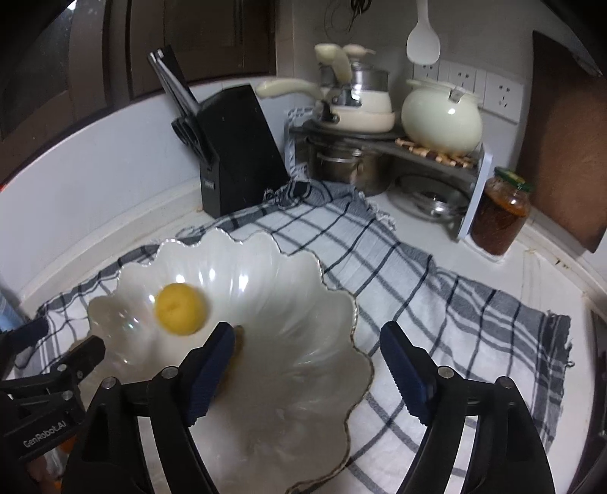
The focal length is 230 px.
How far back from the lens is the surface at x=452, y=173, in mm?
294 mm

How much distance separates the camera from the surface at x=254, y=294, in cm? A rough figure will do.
26 cm

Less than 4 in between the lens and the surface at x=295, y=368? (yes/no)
no

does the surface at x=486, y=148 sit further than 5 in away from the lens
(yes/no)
yes

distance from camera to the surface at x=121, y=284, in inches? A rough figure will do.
8 in

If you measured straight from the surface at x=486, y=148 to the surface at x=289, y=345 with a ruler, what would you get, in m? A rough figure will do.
0.42 m

